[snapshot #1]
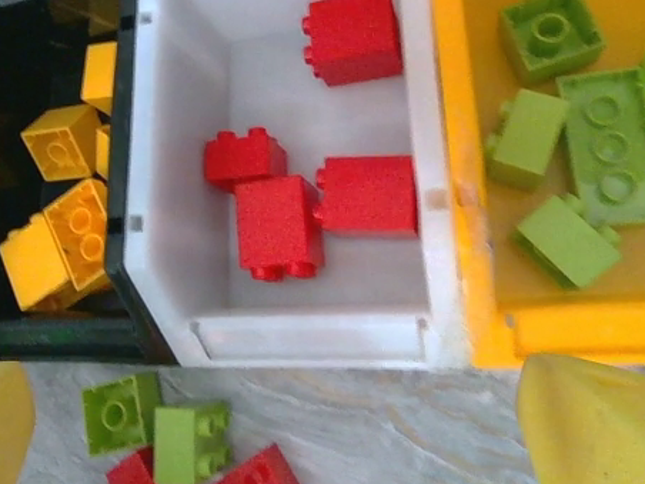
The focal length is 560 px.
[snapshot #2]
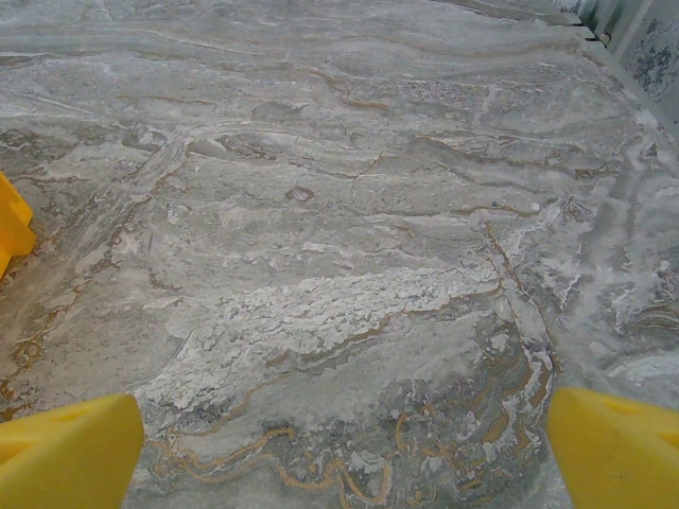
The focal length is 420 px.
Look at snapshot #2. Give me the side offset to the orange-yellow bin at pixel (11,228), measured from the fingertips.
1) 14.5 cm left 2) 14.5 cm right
1
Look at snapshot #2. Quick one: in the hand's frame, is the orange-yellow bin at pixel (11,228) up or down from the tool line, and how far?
0.6 cm up
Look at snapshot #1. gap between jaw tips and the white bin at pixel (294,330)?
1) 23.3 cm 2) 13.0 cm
2
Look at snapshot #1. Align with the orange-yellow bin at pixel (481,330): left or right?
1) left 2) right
2
